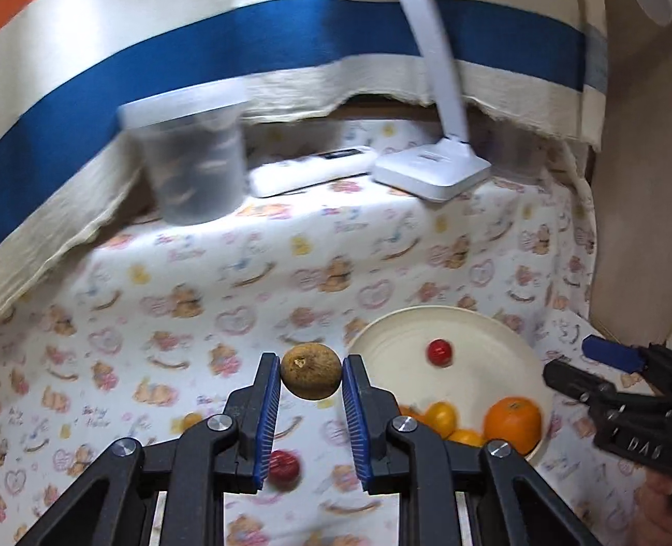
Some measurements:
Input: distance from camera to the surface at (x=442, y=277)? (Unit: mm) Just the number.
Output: 317
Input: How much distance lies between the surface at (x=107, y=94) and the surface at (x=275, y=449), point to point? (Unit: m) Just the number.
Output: 0.303
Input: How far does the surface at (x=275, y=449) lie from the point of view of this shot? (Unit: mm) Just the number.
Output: 218
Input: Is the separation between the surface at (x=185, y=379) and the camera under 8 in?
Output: No
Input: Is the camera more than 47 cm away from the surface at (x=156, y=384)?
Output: No
